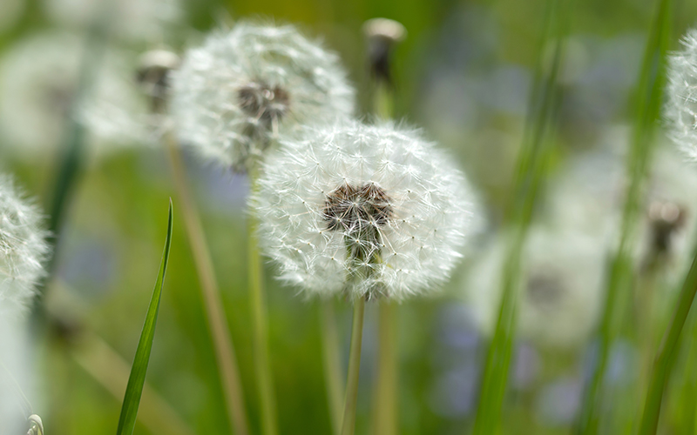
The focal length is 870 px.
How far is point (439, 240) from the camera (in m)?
0.17
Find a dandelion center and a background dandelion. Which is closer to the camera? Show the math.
Dandelion center: pixel (358, 218), depth ≈ 16.7 cm
Background dandelion: pixel (255, 90), depth ≈ 20.2 cm
Comparison: 16.7 < 20.2
Closer to the camera: dandelion center
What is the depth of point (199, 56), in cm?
20.4
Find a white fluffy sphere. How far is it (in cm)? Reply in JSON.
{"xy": [362, 211], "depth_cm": 16.9}
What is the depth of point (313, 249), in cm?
16.9
